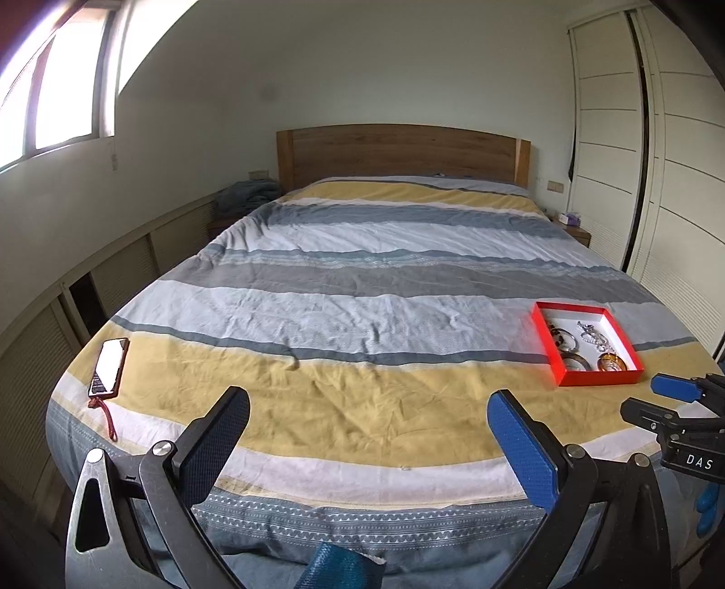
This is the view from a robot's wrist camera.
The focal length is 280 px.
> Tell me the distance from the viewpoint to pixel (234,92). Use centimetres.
about 146.1 cm
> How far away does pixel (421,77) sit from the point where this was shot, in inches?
about 56.2 in
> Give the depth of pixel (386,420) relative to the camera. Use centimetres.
about 33.5 cm
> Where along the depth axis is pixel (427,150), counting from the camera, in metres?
about 1.674 m
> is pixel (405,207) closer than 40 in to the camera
no
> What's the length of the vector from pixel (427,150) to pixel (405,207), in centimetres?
about 73.1 cm
